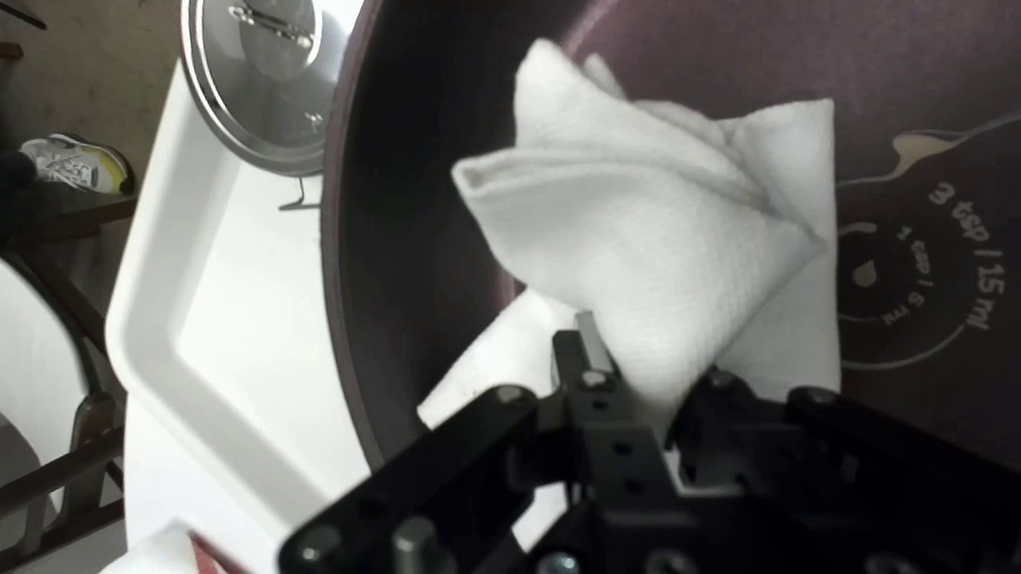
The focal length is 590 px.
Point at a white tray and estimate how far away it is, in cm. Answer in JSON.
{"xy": [218, 337], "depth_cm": 30.9}
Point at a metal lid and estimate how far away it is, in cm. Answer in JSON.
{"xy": [264, 45], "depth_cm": 20.7}
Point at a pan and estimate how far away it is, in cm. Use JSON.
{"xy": [912, 60], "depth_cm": 15.6}
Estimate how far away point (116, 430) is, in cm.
102.6
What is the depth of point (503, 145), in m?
0.21
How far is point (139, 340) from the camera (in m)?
0.31
